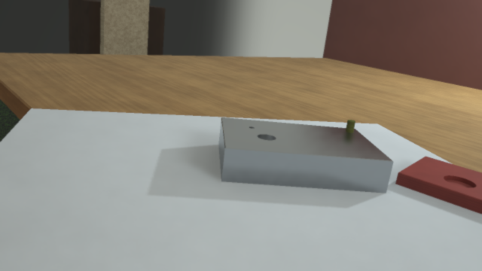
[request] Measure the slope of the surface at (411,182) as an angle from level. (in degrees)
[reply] Approximately 90 deg
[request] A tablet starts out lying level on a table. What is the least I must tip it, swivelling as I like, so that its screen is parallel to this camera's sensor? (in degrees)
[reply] Approximately 73 deg
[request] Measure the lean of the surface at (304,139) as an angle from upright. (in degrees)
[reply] Approximately 90 deg
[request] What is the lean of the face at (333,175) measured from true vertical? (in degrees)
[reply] Approximately 0 deg
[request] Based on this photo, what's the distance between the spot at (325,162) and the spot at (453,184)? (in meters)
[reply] Approximately 0.12 m
